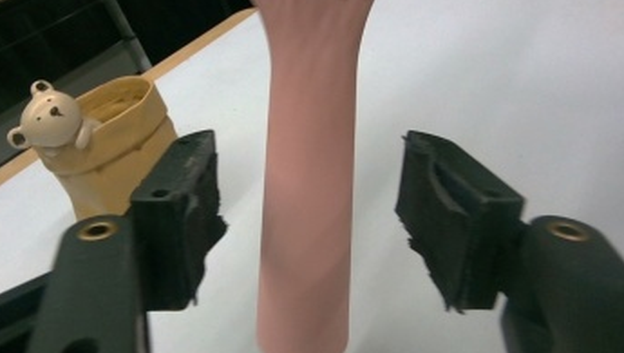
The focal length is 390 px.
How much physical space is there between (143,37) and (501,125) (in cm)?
175.4

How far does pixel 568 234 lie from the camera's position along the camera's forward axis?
7.3 centimetres

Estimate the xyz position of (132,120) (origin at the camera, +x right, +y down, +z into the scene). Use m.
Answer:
(-0.099, -0.031, 0.209)

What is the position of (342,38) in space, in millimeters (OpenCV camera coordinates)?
(7, -33, 94)

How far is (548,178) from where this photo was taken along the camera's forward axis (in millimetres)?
210

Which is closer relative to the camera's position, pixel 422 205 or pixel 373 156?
pixel 422 205

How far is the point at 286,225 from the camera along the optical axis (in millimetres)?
106

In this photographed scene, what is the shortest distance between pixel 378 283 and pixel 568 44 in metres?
0.246

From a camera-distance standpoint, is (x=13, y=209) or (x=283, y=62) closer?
(x=283, y=62)

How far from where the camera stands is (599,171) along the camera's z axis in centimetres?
20.6

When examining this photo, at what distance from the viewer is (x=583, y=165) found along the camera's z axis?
211 millimetres

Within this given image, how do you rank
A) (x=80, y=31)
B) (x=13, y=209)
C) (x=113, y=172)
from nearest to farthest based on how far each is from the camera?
(x=113, y=172) → (x=13, y=209) → (x=80, y=31)

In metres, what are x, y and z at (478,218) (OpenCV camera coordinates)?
(0.031, 0.008, 0.076)

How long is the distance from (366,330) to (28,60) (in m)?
1.762

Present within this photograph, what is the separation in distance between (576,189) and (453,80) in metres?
0.126

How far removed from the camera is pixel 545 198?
0.200 meters

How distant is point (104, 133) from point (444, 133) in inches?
7.89

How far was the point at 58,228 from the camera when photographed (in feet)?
0.893

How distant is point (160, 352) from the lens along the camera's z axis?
7.07 inches

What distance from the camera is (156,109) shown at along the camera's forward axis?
224 millimetres

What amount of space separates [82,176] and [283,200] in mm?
156

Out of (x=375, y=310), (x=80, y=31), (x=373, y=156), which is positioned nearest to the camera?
(x=375, y=310)
